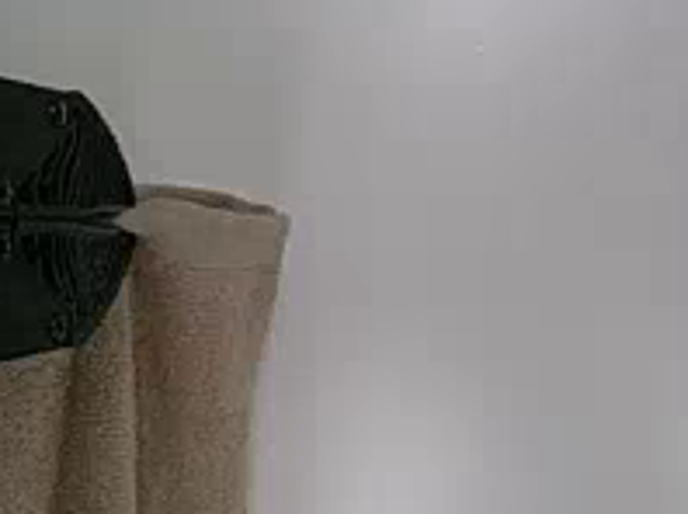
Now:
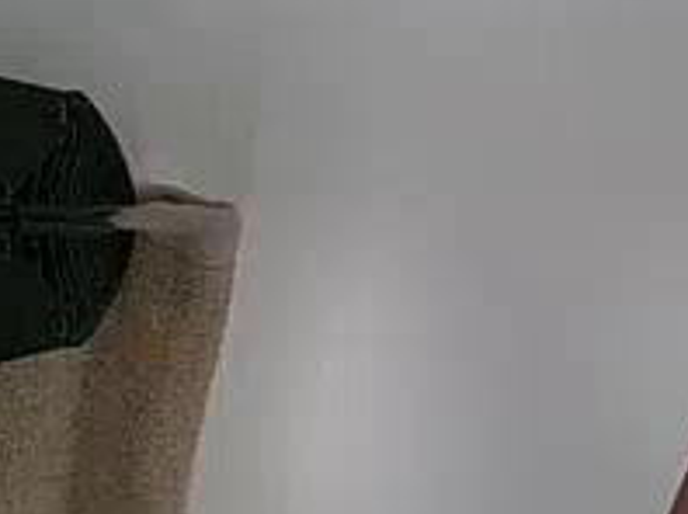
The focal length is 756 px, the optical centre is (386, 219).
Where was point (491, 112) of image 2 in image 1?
[468, 171]
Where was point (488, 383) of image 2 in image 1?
[502, 409]
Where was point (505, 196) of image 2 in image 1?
[491, 240]
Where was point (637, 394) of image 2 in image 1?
[648, 424]
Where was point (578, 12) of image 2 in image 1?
[527, 89]
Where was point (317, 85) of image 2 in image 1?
[328, 156]
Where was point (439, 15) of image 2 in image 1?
[416, 99]
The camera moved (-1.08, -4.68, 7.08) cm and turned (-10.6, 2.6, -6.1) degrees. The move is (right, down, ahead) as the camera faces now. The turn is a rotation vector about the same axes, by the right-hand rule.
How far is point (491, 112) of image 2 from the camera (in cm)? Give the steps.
Same point in image 1: (468, 171)
Lens distortion: small
Corrected for the turn = (468, 171) rotated by (10.6, -2.6, 6.1) degrees = (448, 35)
Disparity in y = 35 - 112 = -77 px
Pixels from centre = 35 - 219 = -184 px
Depth = (focal length * move down - pixels from centre * move ahead) / disparity = (756 * (-4.68) - (-184) * 7.08) / (-77) = (-3538.08 - (-1302.72)) / (-77) = -2235.36 / (-77) = 29.0 cm
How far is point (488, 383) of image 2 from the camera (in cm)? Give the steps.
Same point in image 1: (502, 409)
Lens distortion: small
Corrected for the turn = (502, 409) rotated by (10.6, -2.6, 6.1) degrees = (451, 274)
Disparity in y = 274 - 383 = -109 px
Pixels from centre = 274 - 219 = 55 px
Depth = (focal length * move down - pixels from centre * move ahead) / disparity = (756 * (-4.68) - 55 * 7.08) / (-109) = (-3538.08 - 389.4) / (-109) = -3927.48 / (-109) = 36.0 cm
